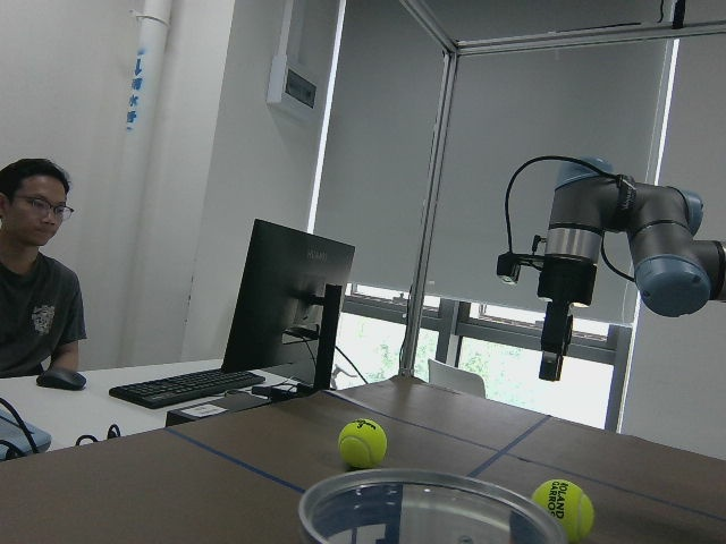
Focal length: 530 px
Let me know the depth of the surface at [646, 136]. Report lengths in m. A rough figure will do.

2.34 meters

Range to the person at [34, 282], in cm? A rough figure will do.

158 centimeters

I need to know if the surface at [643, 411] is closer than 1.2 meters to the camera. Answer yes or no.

no

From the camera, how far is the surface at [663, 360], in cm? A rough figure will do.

222 centimeters

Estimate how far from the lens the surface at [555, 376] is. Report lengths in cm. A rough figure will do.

71 centimeters

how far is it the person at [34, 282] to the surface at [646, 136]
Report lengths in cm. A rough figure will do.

245 centimeters

